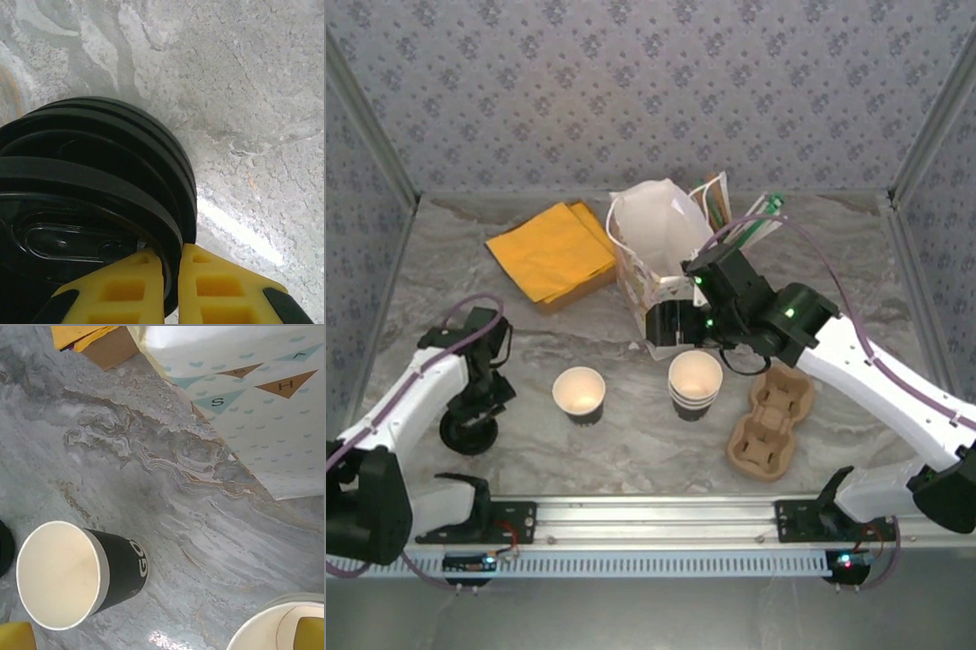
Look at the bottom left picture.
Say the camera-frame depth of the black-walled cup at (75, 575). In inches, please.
13.7
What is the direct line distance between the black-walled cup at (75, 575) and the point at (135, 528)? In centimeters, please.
7.9
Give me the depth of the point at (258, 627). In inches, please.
7.2
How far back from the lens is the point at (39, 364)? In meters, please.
0.484
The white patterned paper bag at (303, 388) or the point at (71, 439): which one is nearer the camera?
white patterned paper bag at (303, 388)
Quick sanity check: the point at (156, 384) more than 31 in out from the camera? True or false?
False
